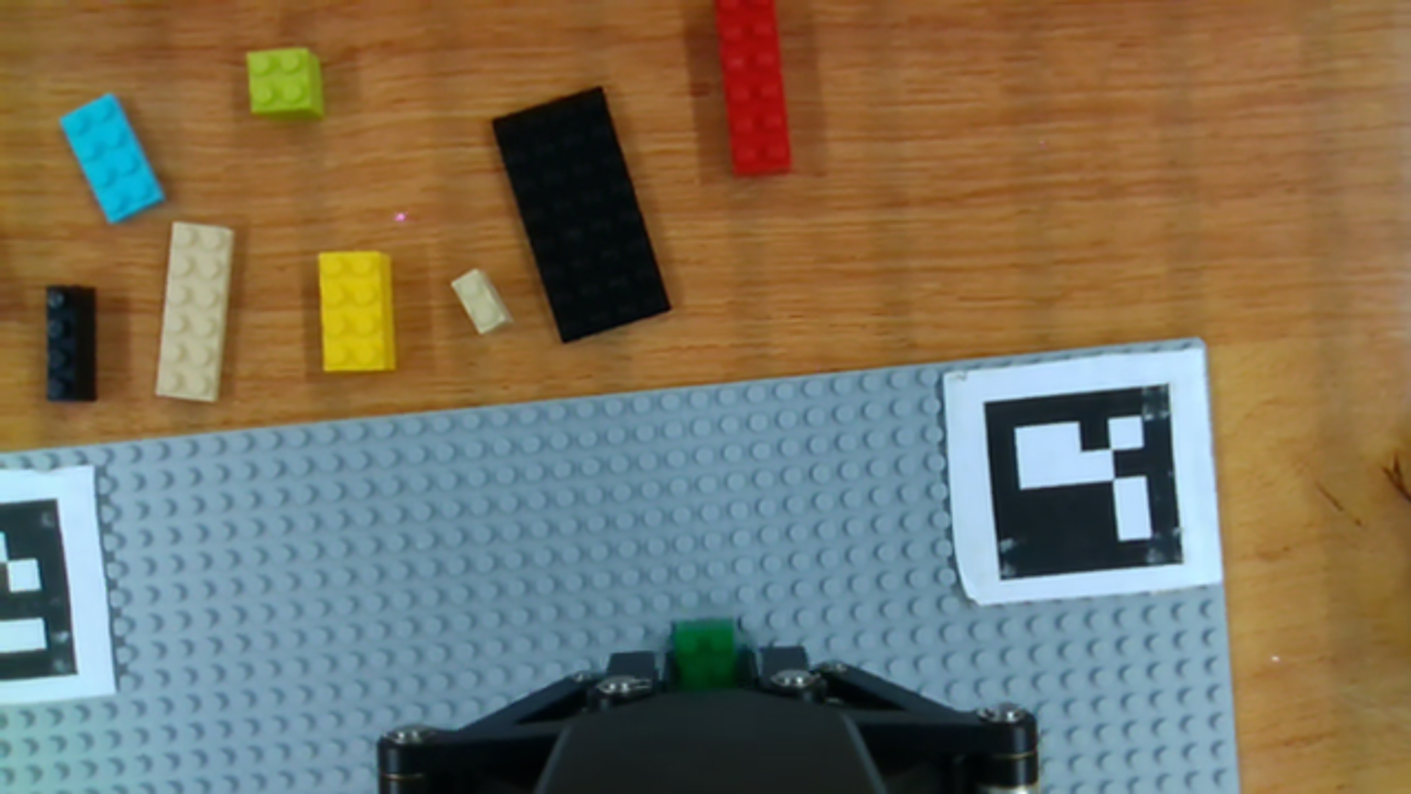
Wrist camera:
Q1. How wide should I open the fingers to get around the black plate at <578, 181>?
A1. About 3.2 centimetres

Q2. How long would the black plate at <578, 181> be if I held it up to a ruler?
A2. About 6.4 centimetres

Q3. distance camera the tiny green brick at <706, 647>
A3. About 26.7 centimetres

